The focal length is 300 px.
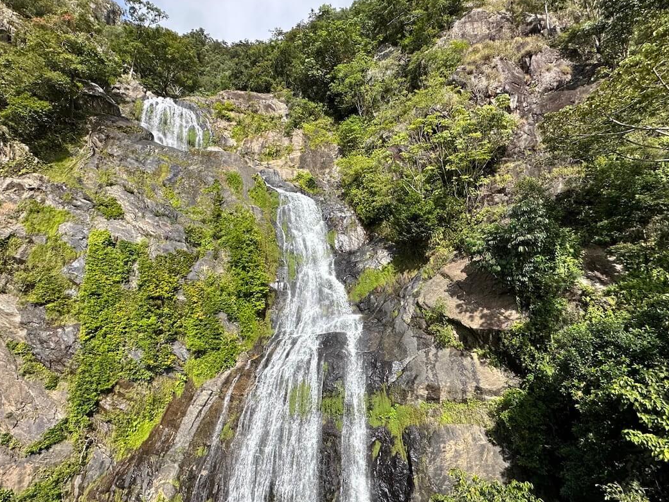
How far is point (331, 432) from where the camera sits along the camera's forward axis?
979 cm

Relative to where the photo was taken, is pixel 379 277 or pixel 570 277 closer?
pixel 570 277

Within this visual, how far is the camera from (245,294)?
550 inches

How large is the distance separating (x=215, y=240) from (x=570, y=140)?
14.8 metres

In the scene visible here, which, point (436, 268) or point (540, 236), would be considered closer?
point (540, 236)

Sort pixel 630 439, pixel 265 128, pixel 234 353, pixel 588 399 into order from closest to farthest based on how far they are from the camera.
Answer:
pixel 630 439 → pixel 588 399 → pixel 234 353 → pixel 265 128

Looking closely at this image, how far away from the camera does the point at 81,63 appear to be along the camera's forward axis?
16.5 meters

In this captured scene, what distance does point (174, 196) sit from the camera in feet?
52.1

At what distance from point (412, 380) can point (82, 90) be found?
2379 centimetres

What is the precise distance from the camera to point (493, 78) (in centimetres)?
1728

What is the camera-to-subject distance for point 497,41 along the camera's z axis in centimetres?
2073

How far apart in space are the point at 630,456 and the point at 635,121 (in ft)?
28.7

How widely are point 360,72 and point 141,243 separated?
2271 centimetres

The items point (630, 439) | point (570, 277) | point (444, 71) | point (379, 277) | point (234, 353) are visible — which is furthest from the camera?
point (444, 71)

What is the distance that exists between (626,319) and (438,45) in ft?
78.3

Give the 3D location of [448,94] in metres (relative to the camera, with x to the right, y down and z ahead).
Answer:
(6.61, -9.01, 17.09)

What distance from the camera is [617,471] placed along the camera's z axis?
5.59m

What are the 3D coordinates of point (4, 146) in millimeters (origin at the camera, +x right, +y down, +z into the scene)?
(-14337, -4549, 13109)

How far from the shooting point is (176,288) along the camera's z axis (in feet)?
42.0

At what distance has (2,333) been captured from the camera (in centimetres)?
1029

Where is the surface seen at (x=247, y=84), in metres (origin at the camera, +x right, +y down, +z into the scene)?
(-10.82, -20.64, 37.04)

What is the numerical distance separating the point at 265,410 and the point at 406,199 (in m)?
10.5

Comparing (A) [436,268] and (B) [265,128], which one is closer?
(A) [436,268]
